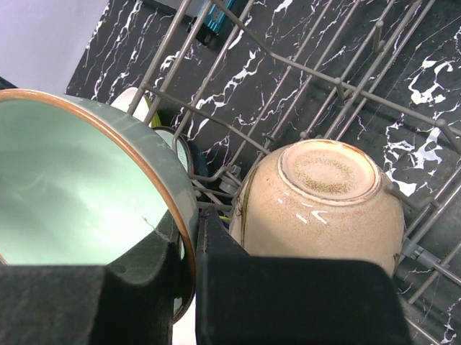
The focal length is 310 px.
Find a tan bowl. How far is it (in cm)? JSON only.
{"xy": [317, 210], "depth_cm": 17.0}
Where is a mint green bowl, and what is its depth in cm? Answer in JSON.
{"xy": [73, 174], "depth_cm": 15.1}
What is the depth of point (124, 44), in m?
0.554
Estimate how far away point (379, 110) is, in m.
0.291
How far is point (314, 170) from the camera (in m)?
0.190
